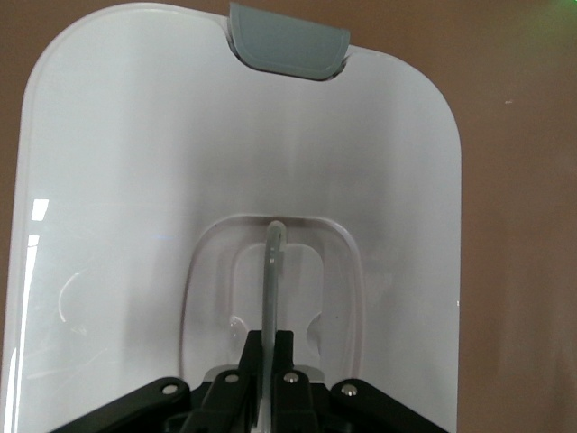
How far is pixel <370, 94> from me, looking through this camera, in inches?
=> about 8 inches
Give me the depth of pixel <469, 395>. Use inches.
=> about 16 inches
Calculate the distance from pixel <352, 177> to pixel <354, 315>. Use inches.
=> about 3 inches
